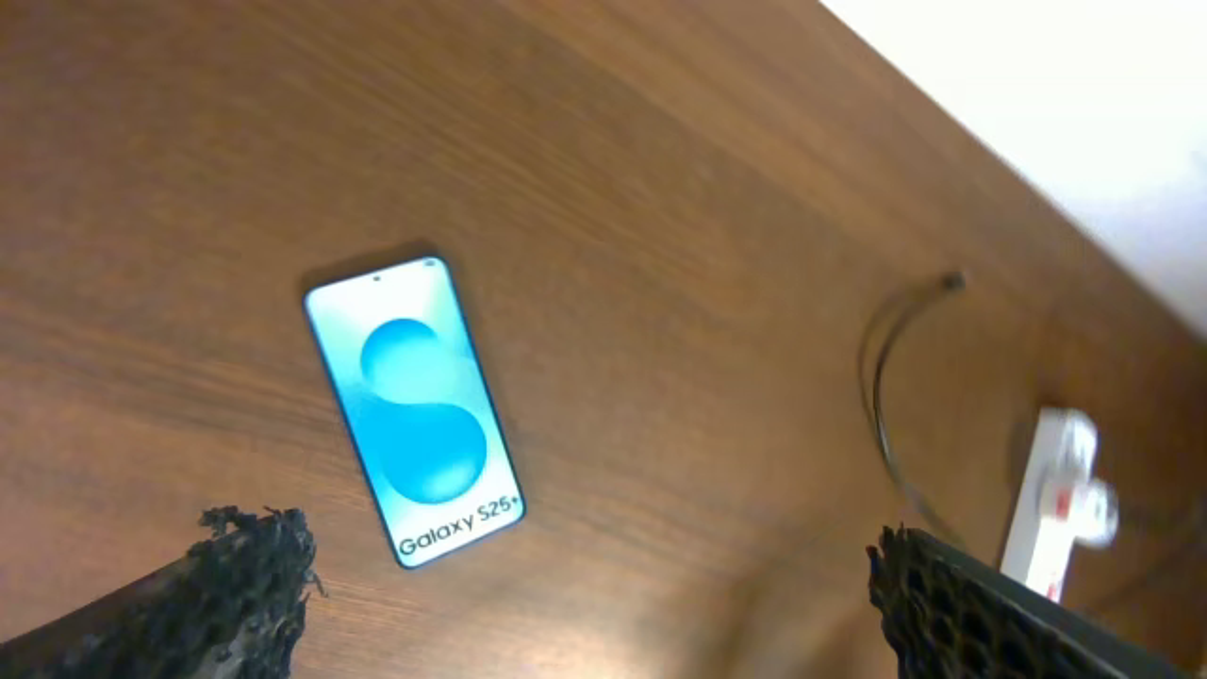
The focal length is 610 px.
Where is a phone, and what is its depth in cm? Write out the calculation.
Position in the image: (387, 319)
Endpoints: (371, 273), (462, 546)
Size in the image = √((462 - 371)² + (546 - 273)²) = 288 px
True size ≈ 15.7 cm
Distance = focal length × true size / size in the image = 610 × 15.7 / 288 = 33.3 cm
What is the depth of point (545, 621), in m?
0.368
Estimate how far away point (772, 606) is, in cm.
44.3
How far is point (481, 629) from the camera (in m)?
0.352
